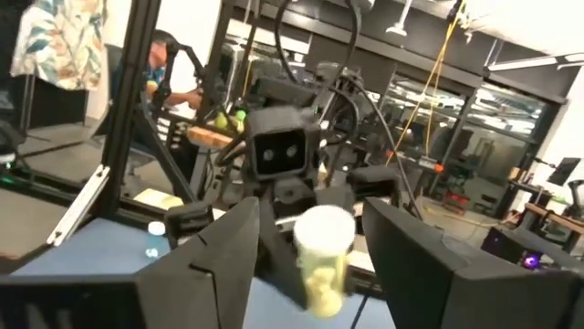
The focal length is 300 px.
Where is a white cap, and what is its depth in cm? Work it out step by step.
Location: (325, 224)
Opposite edges: (297, 219), (353, 239)
Size in pixels = sqrt((353 - 297)**2 + (239 - 219)**2) = 59 px
Physical size ~ 2.8 cm
Depth = focal length * physical size / size in pixels = 300 * 2.8 / 59 = 14.2 cm
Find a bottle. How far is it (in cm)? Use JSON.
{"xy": [157, 247], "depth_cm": 53.4}
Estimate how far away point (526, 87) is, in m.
4.207
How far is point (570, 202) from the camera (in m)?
2.970
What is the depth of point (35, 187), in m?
0.592
